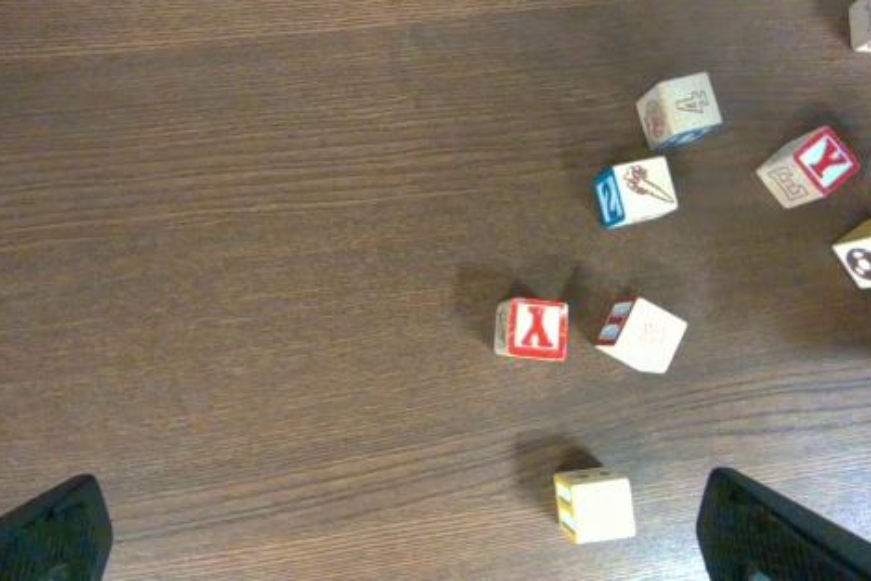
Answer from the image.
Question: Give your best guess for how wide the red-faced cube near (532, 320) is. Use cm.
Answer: Somewhere near 3.6 cm.

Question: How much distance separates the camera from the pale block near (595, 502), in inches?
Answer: About 12.0 in.

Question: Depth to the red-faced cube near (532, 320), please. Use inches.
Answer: About 12.3 in.

